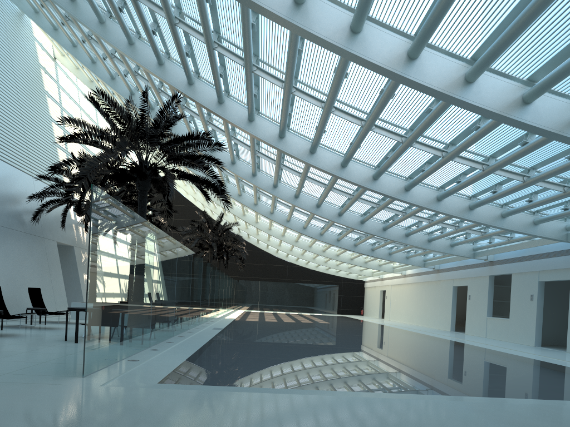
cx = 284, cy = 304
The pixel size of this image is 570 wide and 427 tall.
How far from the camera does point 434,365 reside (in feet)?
33.9

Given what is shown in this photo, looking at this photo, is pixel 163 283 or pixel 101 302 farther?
pixel 163 283

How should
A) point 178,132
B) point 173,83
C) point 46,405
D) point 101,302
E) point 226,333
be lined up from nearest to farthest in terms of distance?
point 46,405 → point 101,302 → point 173,83 → point 226,333 → point 178,132

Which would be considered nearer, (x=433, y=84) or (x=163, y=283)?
(x=433, y=84)

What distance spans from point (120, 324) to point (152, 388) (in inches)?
100

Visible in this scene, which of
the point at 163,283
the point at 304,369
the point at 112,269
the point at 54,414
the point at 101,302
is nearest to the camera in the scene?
the point at 54,414

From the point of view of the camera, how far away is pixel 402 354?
479 inches

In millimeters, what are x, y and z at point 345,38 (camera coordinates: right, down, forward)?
(924, -4031, 7355)

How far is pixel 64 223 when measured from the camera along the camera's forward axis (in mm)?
17649

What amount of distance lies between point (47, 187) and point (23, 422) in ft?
64.4

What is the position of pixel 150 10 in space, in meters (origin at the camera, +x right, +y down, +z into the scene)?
(-3.16, -6.88, 11.37)

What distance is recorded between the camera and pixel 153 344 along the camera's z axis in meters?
11.0

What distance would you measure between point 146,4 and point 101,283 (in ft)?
22.7

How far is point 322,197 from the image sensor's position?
1788 cm

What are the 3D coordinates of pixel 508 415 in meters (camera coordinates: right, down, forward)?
(2.60, 1.30, 5.64)

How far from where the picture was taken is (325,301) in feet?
142

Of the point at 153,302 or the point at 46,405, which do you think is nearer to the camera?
the point at 46,405

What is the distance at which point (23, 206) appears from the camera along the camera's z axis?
18.6m

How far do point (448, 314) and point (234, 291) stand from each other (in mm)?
22266

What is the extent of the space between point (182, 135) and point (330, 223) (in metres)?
10.1

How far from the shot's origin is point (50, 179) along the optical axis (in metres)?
18.1

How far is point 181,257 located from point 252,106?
459 cm

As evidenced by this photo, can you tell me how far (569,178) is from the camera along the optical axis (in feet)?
35.6
